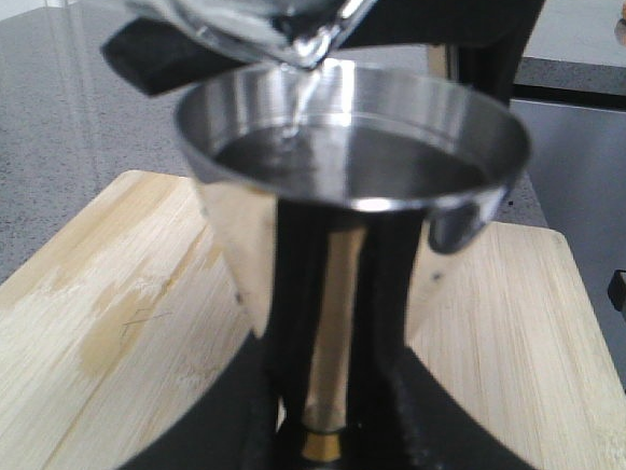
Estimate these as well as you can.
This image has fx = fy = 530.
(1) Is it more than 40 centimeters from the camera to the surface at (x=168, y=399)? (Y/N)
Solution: N
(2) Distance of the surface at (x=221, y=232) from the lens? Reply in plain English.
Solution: The surface at (x=221, y=232) sits about 7.4 centimeters away.
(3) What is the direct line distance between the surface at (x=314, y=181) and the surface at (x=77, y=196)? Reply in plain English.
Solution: Somewhere around 29.5 centimeters.
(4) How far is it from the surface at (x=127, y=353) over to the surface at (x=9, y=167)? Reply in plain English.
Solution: 23.0 centimeters
